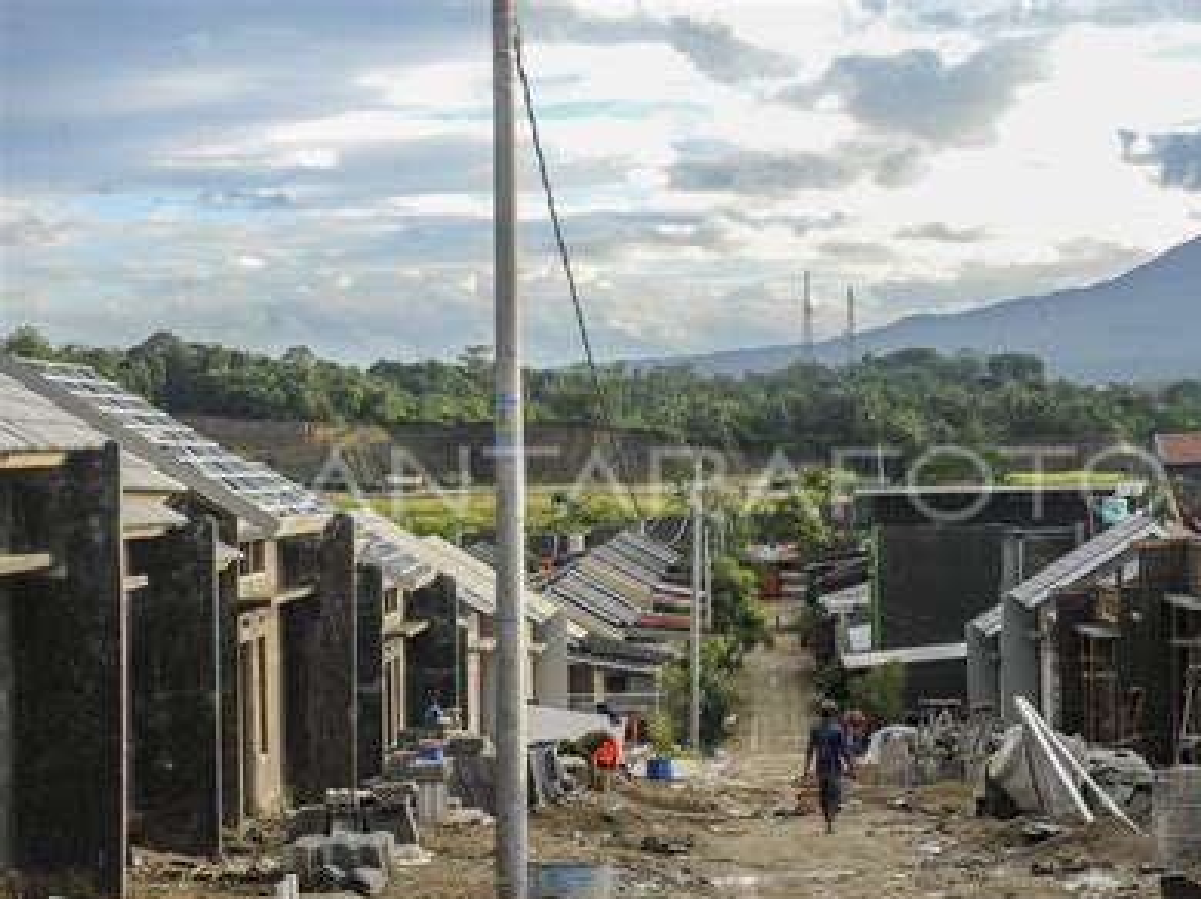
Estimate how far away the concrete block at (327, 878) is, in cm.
1778.1
